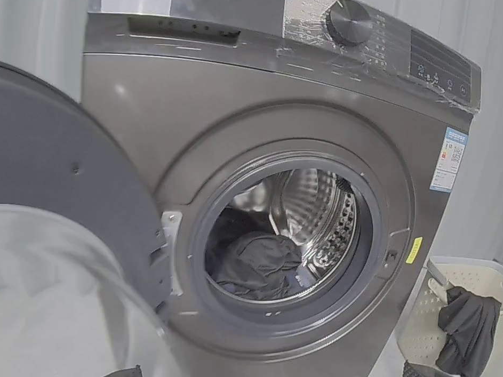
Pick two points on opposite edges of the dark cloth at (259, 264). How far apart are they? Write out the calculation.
Physical size ≈ 17.2 cm
Edge pixels: (222, 254), (293, 275)
Size in the image = √((293 - 222)² + (275 - 254)²) = 74 px
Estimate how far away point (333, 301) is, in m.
0.505
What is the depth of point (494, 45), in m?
0.936
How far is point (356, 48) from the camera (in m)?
0.296
